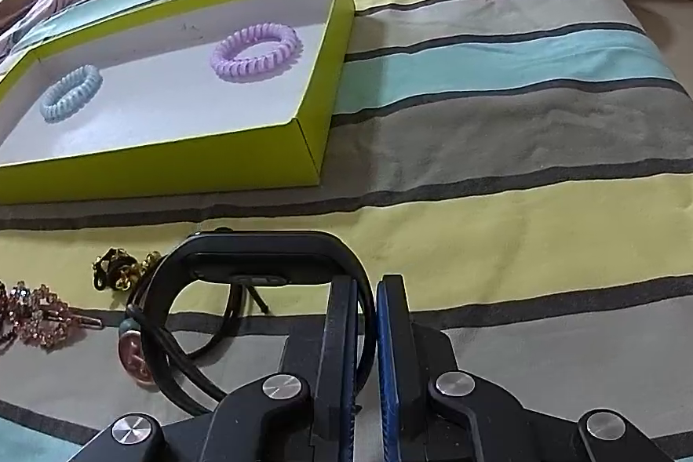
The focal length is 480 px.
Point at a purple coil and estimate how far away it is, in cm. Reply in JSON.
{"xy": [227, 66], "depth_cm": 26.3}
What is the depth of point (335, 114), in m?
0.23
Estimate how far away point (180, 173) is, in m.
0.20
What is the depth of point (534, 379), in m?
0.12
